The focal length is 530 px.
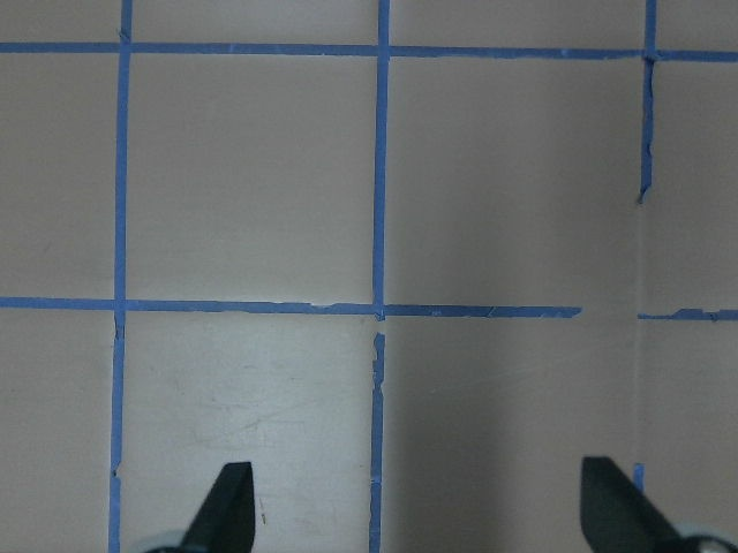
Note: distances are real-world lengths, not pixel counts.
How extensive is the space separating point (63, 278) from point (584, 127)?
1.645ft

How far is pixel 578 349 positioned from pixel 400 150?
0.25 metres

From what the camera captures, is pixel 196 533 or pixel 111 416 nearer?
pixel 196 533

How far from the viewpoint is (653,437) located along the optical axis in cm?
49.1

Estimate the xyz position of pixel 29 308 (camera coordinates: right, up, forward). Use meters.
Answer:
(-0.318, -0.027, 0.496)

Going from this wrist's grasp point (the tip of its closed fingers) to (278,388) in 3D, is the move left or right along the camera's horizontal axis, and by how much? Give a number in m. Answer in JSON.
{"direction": "left", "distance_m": 0.099}

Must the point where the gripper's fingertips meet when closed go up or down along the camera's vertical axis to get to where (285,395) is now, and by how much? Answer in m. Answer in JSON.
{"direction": "down", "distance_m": 0.051}

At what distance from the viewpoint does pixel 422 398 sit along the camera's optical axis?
493mm

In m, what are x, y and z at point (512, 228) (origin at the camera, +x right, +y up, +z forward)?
(0.130, 0.046, 0.494)

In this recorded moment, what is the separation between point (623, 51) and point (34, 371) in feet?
2.04

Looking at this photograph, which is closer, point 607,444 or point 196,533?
point 196,533

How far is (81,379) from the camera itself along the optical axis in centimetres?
49.5

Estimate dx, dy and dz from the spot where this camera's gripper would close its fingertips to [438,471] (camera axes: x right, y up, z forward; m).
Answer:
(0.049, -0.120, 0.332)

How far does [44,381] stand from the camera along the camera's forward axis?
0.49 meters

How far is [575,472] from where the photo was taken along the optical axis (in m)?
0.49

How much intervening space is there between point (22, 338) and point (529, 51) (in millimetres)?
540

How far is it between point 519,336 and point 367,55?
29.6 cm

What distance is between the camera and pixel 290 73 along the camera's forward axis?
1.625 feet

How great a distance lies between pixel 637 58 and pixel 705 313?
0.24 m

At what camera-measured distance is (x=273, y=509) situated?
49.3 centimetres

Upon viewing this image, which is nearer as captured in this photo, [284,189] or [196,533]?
[196,533]

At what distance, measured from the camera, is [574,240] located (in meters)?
0.49

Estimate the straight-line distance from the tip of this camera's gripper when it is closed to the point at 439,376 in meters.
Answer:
0.34

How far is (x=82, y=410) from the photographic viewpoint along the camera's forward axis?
49.5 cm

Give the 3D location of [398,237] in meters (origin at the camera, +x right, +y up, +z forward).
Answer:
(0.024, 0.038, 0.494)
